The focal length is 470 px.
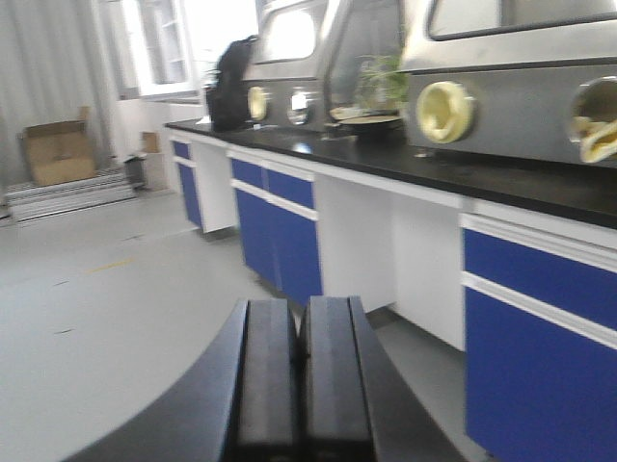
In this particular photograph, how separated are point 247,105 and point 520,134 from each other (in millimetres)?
1546

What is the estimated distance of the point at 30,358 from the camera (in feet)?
6.36

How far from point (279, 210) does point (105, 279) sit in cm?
127.4

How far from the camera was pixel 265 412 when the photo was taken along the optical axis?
0.265ft

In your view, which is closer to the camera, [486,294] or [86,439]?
[486,294]

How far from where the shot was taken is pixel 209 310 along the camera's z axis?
85.35 inches

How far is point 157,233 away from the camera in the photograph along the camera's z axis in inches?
131.62

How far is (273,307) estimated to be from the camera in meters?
0.11

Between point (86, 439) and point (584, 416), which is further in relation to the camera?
point (86, 439)

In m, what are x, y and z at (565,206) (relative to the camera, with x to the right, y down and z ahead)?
(0.463, -0.007, 0.832)

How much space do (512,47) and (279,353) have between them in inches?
42.87

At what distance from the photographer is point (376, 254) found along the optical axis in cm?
183.2

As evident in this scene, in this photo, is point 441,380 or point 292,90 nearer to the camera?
point 441,380

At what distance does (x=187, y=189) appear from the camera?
311.4 centimetres

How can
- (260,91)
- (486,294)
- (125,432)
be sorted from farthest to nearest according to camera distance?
(260,91) → (486,294) → (125,432)

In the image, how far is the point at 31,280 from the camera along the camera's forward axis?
275.1 cm

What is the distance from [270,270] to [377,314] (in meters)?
0.51

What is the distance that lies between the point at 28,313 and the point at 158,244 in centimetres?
91.2

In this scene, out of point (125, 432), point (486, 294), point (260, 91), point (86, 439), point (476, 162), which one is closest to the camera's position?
point (125, 432)

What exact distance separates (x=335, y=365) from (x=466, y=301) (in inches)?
43.29

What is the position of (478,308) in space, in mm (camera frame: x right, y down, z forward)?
(408, 222, 1082)

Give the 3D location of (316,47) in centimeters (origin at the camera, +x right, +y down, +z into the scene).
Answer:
(6.9, -60.3, 176.6)

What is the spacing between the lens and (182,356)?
183.9 cm
